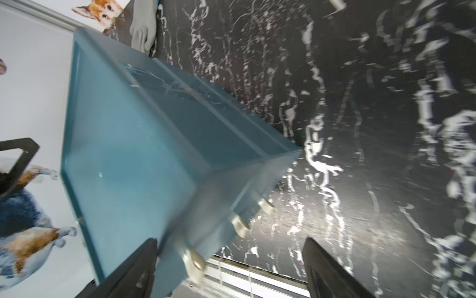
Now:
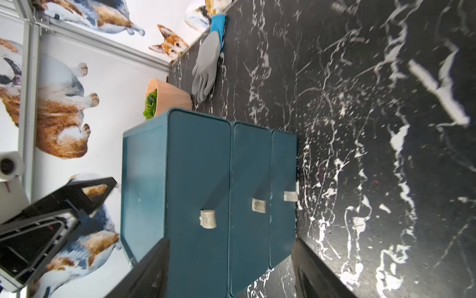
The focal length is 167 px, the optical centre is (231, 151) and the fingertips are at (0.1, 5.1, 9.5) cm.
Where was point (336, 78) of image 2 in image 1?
[260, 0]
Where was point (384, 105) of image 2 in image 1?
[295, 11]
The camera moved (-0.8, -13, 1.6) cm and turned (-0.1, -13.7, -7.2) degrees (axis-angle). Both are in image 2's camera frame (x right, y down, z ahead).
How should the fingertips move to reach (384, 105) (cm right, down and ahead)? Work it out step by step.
In image 1: (295, 11)
Lens distortion: small, but non-square pixels can throw off triangulation
Depth by eye: about 20.6 cm
Right of the camera: about 19.0 cm
Down from the camera: about -5.3 cm
Offset = (right, down, depth) - fingertips = (19.0, -5.3, 20.6) - (0.1, 5.1, 9.5) = (18.9, -10.4, 11.1) cm
Would closing now pinch that exact spot? no
